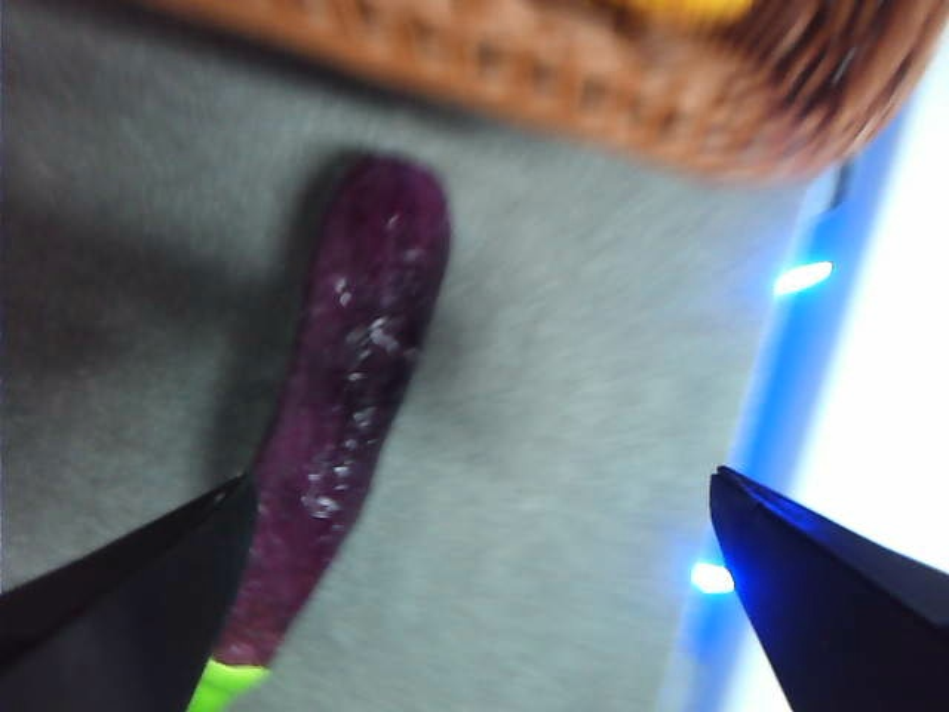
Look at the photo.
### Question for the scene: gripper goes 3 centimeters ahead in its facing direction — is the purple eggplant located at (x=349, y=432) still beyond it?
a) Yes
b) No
a

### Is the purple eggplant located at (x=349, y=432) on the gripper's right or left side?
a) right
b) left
b

